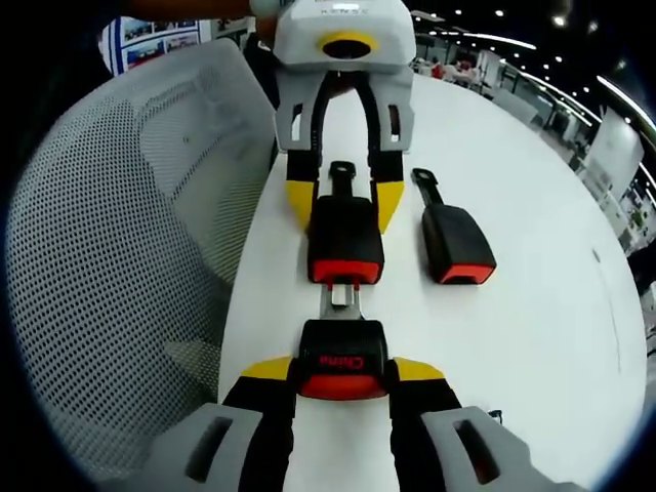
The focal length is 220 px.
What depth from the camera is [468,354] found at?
0.13m

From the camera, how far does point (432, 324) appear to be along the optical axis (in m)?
0.14

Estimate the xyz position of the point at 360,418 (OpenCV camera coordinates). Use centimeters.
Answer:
(1.7, 10.3, 10.6)

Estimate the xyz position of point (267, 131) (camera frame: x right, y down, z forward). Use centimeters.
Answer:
(-10.0, -18.2, 27.8)

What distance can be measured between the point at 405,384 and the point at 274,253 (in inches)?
5.41

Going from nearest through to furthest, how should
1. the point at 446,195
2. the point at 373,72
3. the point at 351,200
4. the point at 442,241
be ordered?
the point at 373,72
the point at 442,241
the point at 351,200
the point at 446,195

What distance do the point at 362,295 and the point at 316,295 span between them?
34 millimetres

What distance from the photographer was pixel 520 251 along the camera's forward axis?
0.601ft

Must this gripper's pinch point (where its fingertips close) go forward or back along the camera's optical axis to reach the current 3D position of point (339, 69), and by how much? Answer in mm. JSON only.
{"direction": "back", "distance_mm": 19}

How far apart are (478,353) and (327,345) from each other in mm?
119

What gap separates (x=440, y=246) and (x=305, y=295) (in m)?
0.11

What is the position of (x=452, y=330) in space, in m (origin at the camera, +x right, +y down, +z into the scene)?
(0.090, 0.058, 0.139)

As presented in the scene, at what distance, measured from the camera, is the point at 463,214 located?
16.9cm

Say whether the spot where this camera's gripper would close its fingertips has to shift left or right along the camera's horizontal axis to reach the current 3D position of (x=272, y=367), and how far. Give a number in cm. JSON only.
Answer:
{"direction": "left", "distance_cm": 3.3}

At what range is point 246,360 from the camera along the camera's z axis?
12.5cm

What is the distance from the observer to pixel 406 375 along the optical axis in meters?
0.09

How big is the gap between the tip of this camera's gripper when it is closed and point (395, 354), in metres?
0.04

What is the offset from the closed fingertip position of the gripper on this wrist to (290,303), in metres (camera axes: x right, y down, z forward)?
(-0.035, -0.026, 0.025)

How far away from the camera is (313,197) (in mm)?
163

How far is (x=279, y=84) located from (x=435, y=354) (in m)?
0.22

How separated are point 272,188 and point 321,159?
0.268 feet

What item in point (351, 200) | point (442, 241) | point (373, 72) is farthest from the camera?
point (351, 200)

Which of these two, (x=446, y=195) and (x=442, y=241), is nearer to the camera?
(x=442, y=241)

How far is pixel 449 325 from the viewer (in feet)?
0.46

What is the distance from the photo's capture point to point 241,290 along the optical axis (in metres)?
0.15

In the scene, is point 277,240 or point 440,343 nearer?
point 440,343

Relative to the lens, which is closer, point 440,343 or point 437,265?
point 440,343
